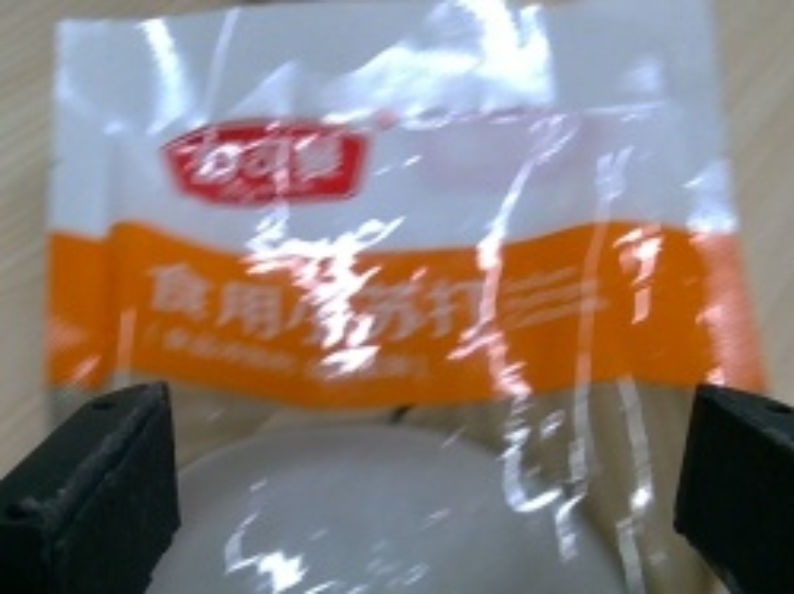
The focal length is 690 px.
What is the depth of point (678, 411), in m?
0.133
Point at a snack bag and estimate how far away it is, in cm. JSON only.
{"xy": [395, 227], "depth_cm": 15.4}
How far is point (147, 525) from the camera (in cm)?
8.3
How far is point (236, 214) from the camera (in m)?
0.154
